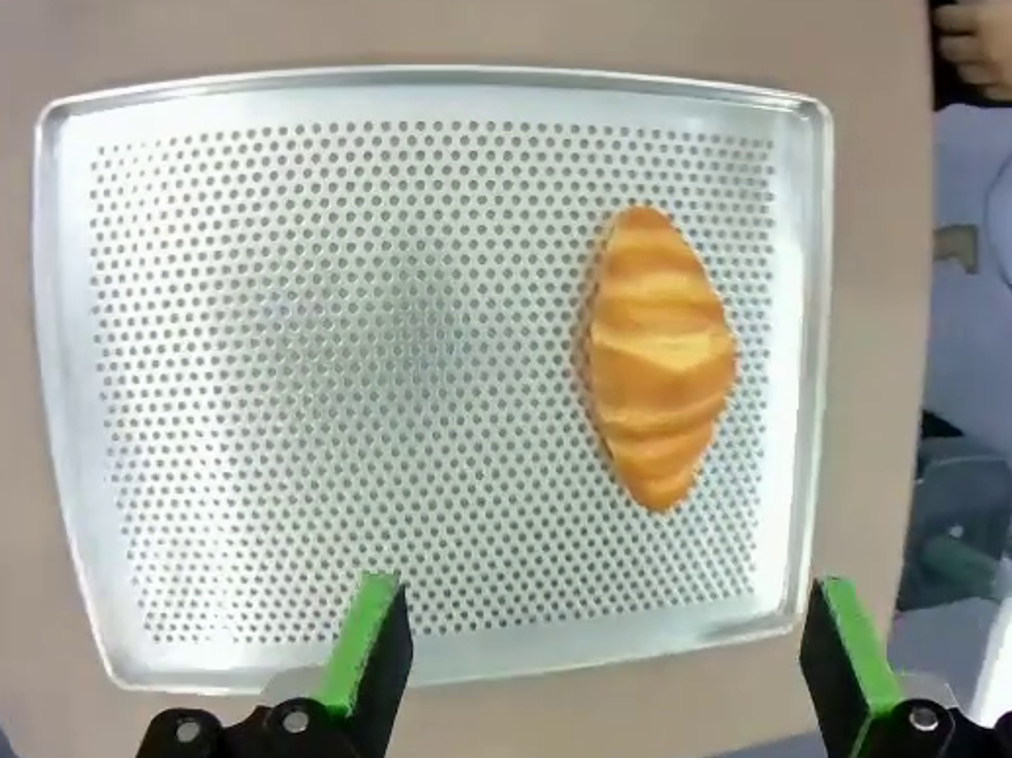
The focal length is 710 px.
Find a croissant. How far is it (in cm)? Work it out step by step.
Location: (660, 353)
Edge pixels: (657, 210), (657, 512)
Span in pixels = 512 - 210 = 302 px
Physical span ~ 14.3 cm
Depth = focal length * physical span / span in pixels = 710 * 14.3 / 302 = 33.6 cm
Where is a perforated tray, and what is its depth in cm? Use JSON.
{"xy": [271, 298], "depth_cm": 30.3}
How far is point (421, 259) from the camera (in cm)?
31.8
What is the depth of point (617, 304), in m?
0.312
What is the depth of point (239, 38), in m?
0.273
